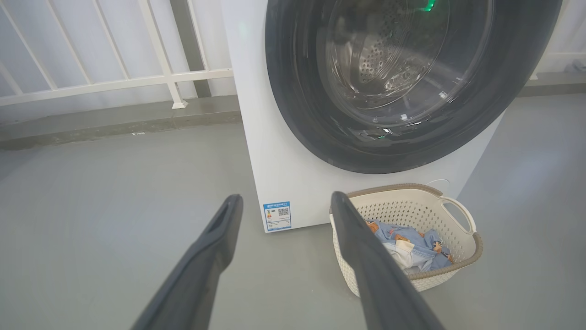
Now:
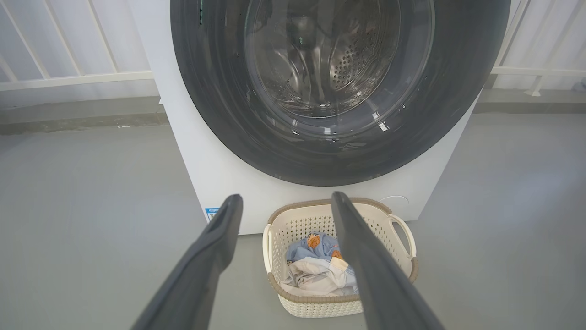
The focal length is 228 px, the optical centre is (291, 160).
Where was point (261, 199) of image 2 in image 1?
[317, 191]
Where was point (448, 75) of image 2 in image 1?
[502, 62]
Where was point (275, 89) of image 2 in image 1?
[340, 82]
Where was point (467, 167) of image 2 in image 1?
[484, 151]
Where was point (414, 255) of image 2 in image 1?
[474, 231]
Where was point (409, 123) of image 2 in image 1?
[465, 108]
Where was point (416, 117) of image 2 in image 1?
[472, 102]
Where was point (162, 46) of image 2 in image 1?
[245, 44]
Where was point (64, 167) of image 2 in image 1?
[86, 179]
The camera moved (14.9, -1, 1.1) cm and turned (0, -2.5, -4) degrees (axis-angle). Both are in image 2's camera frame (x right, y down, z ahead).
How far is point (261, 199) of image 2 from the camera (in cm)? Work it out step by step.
Same point in image 1: (317, 191)
Lens distortion: small
With the camera's turn undone = (317, 191) rotated by (0, 2.5, 4) degrees = (325, 193)
Parallax in x = 325 - 261 = 64 px
Pixels from centre = 325 - 291 = 34 px
Depth = (focal length · move right - pixels from centre · move ahead) / parallax = (228 · 14.9 - 34 · 1.1) / 64 = (3397.2 - 37.4) / 64 = 3359.8 / 64 = 52.5 cm
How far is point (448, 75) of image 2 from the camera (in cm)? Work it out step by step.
Same point in image 1: (502, 62)
Lens distortion: too large to triangulate
Depth by eye ≈ 35.3 cm
